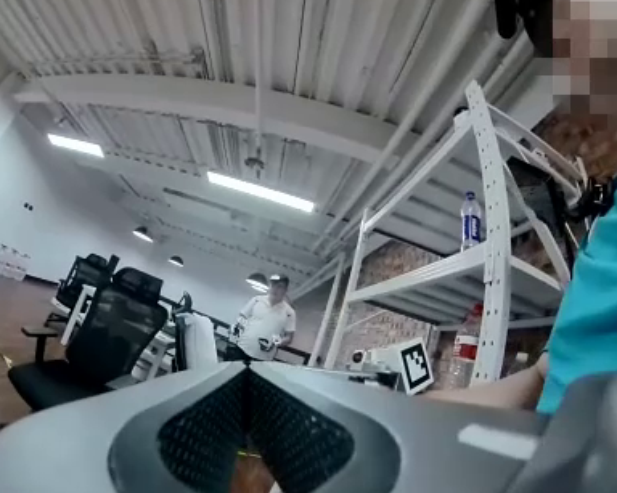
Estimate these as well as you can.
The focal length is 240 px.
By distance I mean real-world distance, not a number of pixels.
Prompt: Straight-line distance, the spot at (177,98) to the spot at (200,84)?
Response: About 0.27 m.

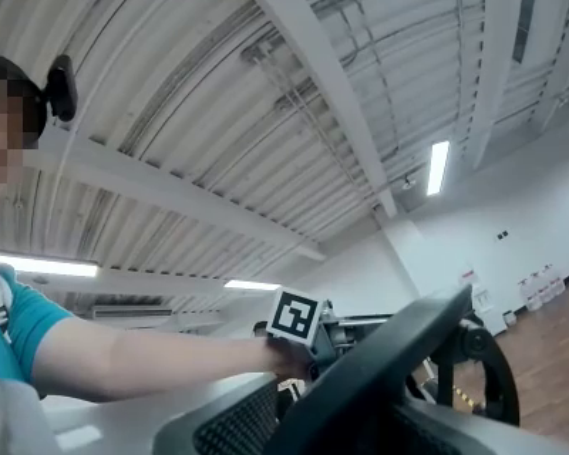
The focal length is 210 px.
Prompt: Straight-line distance, the spot at (222,87) to the spot at (226,164)?
Response: About 0.82 m.

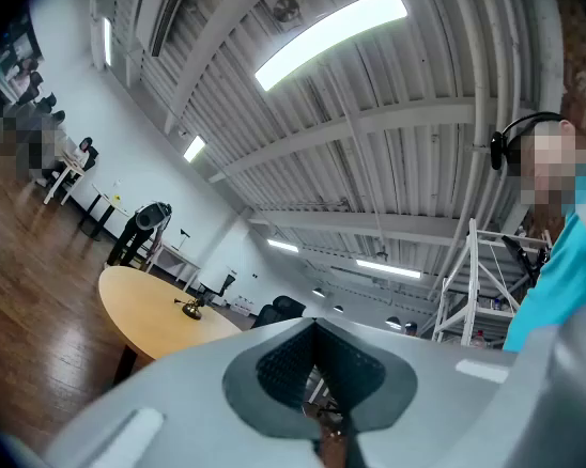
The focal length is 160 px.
Prompt: Straight-line distance, the spot at (385,214) to the spot at (356,225)?
Response: About 0.54 m.

